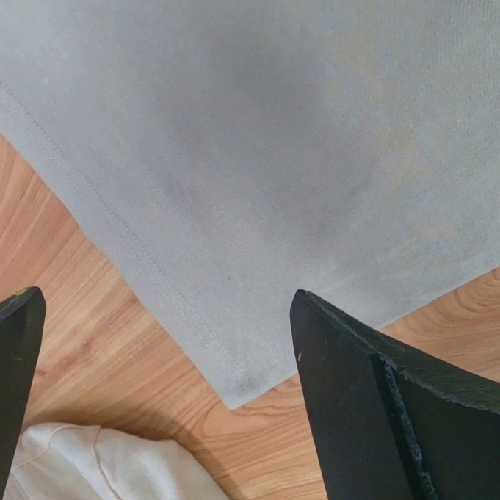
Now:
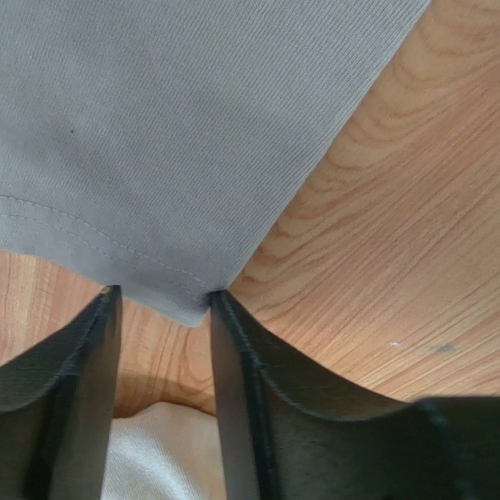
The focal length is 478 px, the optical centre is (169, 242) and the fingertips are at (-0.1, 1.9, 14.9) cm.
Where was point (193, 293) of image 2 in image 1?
[234, 378]
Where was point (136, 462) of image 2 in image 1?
[149, 471]
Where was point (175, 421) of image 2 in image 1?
[179, 454]
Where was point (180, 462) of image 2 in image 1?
[176, 480]
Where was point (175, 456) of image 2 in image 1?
[175, 476]
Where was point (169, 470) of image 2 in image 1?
[168, 484]
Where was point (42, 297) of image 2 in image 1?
[137, 344]
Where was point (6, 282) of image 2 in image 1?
[121, 325]
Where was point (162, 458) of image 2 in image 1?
[166, 474]
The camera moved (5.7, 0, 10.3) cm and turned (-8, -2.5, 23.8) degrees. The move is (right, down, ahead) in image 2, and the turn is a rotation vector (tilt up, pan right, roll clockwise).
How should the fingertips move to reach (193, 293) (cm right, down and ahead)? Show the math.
Same point in image 1: (234, 378)
Lens distortion: small
Without the rotation = (234, 378) rotated by (8, 2.5, -23.8) degrees = (288, 270)
Parallax in x = 288 - 193 = 95 px
Pixels from centre = 288 - 169 = 119 px
Depth = (focal length * move right - pixels from centre * move ahead) / parallax = (478 * 5.7 - 119 * 10.3) / 95 = (2724.6 - 1225.7) / 95 = 1498.9 / 95 = 15.8 cm
Right of the camera = (x - centre x) * depth / focal length = (193 - 169) * 15.8 / 478 = 0.8 cm
Down from the camera = (y - centre y) * depth / focal length = (293 - 242) * 15.8 / 478 = 1.7 cm
From the fingertips = (right, down, depth) - fingertips = (0.8, 1.7, 15.8) - (-0.1, 1.9, 14.9) = (0.9, -0.2, 0.9) cm
Between the fingers? maybe
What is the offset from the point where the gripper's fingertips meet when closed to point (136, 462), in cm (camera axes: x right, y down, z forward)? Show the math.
Same point in image 1: (149, 471)
Lens distortion: small
Without the rotation = (149, 471) rotated by (8, 2.5, -23.8) degrees = (246, 381)
Parallax in x = 246 - 136 = 110 px
Pixels from centre = 246 - 169 = 77 px
Depth = (focal length * move right - pixels from centre * move ahead) / parallax = (478 * 5.7 - 77 * 10.3) / 110 = (2724.6 - 793.1) / 110 = 1931.5 / 110 = 17.6 cm
Right of the camera = (x - centre x) * depth / focal length = (136 - 169) * 17.6 / 478 = -1.2 cm
Down from the camera = (y - centre y) * depth / focal length = (462 - 242) * 17.6 / 478 = 8.1 cm
From the fingertips = (right, down, depth) - fingertips = (-1.2, 8.1, 17.6) - (-0.1, 1.9, 14.9) = (-1.1, 6.2, 2.7) cm
Between the fingers? no
